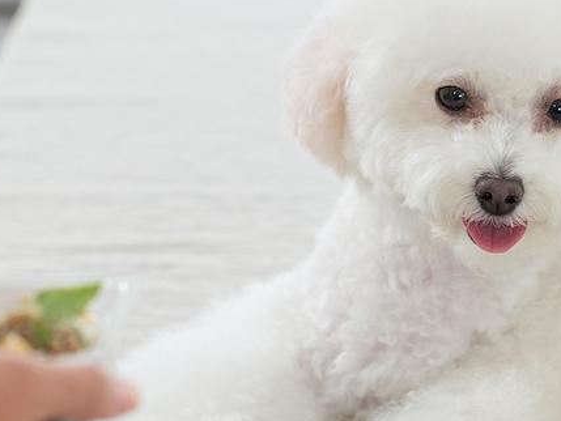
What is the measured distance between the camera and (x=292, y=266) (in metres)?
1.28

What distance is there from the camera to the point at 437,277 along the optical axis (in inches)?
40.8

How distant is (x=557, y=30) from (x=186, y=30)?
0.82 metres

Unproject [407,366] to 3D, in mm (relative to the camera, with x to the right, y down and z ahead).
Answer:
(80, 99, 1057)

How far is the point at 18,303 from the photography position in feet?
2.75

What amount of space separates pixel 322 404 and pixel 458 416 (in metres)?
0.10

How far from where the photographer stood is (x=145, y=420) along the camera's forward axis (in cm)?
104

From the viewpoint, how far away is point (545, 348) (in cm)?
103

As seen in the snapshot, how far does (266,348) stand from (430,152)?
0.67 ft

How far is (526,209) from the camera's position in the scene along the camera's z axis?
94 cm

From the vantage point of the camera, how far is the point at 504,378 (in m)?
1.02

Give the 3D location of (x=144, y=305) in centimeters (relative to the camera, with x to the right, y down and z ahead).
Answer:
(-10, 7, 123)

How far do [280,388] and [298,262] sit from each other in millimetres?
219

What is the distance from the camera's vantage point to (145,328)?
1198 millimetres

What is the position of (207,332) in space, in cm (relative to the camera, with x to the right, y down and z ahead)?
(-5, 8, 111)

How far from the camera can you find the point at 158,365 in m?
1.08

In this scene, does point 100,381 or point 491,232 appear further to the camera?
point 491,232

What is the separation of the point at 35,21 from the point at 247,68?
0.83ft

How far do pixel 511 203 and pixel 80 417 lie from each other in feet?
0.99
